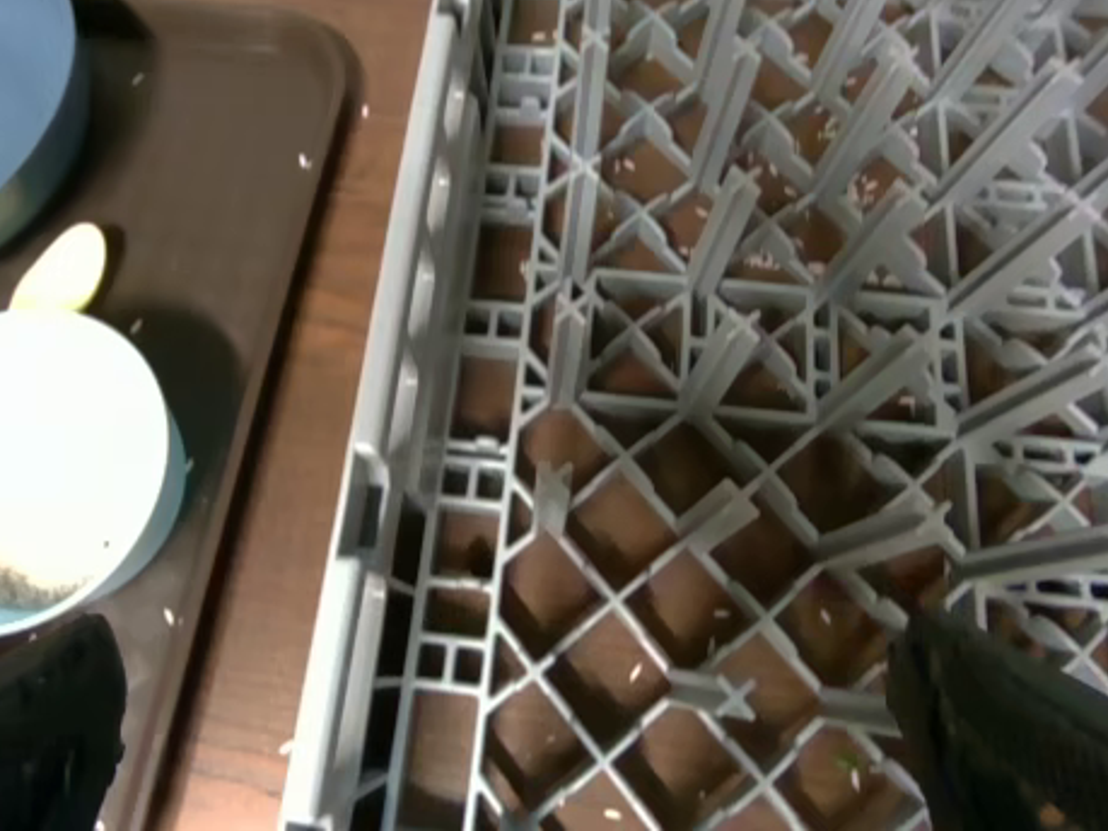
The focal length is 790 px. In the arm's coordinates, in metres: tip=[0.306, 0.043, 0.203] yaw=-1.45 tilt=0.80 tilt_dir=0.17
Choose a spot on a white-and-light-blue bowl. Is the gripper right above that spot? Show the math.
White-and-light-blue bowl: at (35, 380)
Spot straight below the gripper: (522, 689)
Offset right in the picture ≈ -0.194 m
Offset up in the picture ≈ 0.114 m
Picture right, in the arm's axes = (cos(yaw), sin(yaw)) = (cos(-1.45), sin(-1.45)) = (0.121, -0.993)
Picture up, in the arm's axes = (-sin(yaw), cos(yaw)) = (0.993, 0.121)
Move = offset right × picture right + offset up × picture up = -0.194 × (0.121, -0.993) + 0.114 × (0.993, 0.121) = (0.090, 0.206) m
New position = tip + move = (0.306, 0.043) + (0.090, 0.206) = (0.396, 0.249) m
Length of the move = √(0.090² + 0.206²) = 0.225 m
Lined up (within 0.02 m)? 0.225 ≥ 0.02, so no
